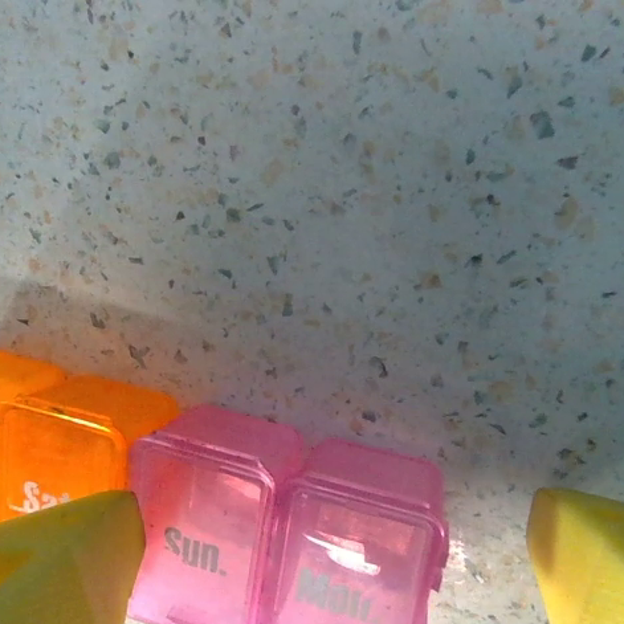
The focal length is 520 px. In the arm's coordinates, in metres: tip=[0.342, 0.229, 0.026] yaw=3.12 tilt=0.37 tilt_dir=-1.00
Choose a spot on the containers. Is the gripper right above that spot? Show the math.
Containers: pixel (233, 509)
Going straight down, the gripper lands at: (334, 515)
Error right in the image ≈ -0.016 m
Error up in the image ≈ 0.004 m
Image right, in the arm's axes = (cos(yaw), sin(yaw)) = (cos(3.12), sin(3.12)) = (-1.000, 0.022)
Image up, in the arm's axes = (-sin(yaw), cos(yaw)) = (-0.022, -1.000)
Move = error right × image right + error up × image up = -0.016 × (-1.000, 0.022) + 0.004 × (-0.022, -1.000) = (0.016, -0.004) m
Target = tip + move = (0.342, 0.229) + (0.016, -0.004) = (0.358, 0.225) m
Distance to move = √(0.016² + (-0.004)²) = 0.016 m
Lined up (within 0.02 m)? 0.016 < 0.02, so yes
